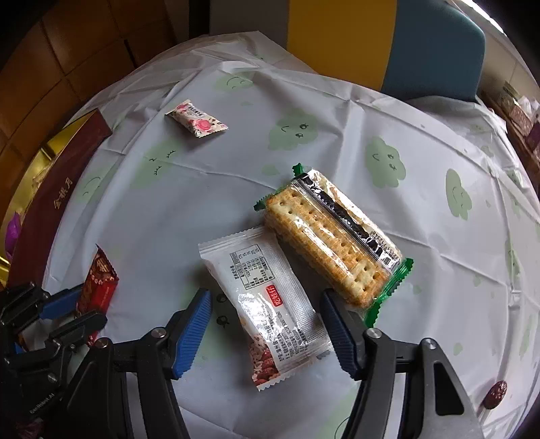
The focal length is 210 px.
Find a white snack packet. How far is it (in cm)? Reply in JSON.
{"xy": [266, 297], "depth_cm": 10.5}
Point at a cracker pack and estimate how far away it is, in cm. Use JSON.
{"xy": [330, 243], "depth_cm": 11.3}
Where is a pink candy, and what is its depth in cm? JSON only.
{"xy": [195, 118], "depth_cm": 17.3}
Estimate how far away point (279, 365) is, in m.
0.10
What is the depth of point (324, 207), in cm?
12.1
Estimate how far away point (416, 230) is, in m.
0.13
